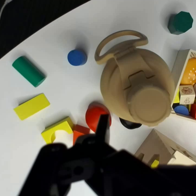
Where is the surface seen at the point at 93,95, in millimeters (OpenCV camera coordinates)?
(-10, -6, 448)

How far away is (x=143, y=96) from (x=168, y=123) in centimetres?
30.3

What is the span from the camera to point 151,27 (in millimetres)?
414

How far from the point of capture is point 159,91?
0.174 metres

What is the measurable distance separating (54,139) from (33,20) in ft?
3.160

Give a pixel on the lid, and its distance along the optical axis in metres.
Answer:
(151,105), 0.177 metres

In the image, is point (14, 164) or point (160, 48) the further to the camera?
point (14, 164)

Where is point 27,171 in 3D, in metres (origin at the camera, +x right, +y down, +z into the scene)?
(-0.162, 0.172, 0.491)

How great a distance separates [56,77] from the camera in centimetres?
44.6

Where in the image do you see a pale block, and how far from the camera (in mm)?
(187, 95), 390 mm

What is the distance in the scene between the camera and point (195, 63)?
1.317 feet

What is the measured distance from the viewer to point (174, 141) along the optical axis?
0.454 meters

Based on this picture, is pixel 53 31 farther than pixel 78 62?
Yes

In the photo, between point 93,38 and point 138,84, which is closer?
point 138,84

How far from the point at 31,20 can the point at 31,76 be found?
36.26 inches

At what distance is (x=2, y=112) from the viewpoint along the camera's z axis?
46.8cm

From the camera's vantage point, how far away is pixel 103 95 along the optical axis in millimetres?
233

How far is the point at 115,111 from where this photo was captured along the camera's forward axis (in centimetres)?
22.6

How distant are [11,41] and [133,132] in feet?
3.480
